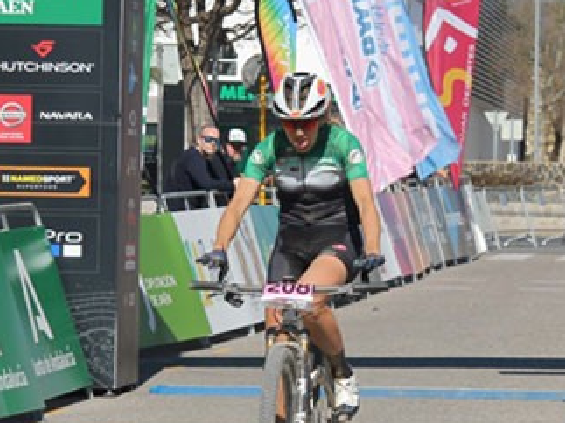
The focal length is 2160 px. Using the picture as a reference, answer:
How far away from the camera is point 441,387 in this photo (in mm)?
15462

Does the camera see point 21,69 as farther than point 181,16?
No

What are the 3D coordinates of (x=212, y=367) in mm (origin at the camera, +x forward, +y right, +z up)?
(17378, -561, -1254)

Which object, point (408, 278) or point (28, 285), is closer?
point (28, 285)

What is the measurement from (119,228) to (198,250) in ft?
16.0

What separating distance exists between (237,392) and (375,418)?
1894mm

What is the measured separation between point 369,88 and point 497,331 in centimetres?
863

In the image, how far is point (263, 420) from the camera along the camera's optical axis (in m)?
8.57

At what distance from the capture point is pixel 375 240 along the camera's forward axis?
31.3ft

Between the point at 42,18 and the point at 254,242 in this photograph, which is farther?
the point at 254,242

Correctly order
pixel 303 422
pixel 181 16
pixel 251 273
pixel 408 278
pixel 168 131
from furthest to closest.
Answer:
pixel 168 131, pixel 181 16, pixel 408 278, pixel 251 273, pixel 303 422

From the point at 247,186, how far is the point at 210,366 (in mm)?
7875

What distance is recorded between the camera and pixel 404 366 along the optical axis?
1713 centimetres

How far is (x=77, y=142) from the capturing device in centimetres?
1520

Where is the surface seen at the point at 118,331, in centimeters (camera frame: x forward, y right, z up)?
(1518, -115, -84)

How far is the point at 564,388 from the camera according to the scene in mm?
15485

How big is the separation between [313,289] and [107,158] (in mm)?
6315

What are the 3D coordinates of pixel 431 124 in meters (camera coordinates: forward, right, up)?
(30.46, 2.10, 1.22)

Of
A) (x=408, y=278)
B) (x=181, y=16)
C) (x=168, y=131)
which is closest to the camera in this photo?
(x=408, y=278)

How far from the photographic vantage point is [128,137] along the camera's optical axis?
1535 centimetres

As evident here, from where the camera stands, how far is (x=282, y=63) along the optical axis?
95.6 ft

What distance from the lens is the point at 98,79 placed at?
49.6 ft

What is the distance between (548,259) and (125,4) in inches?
879
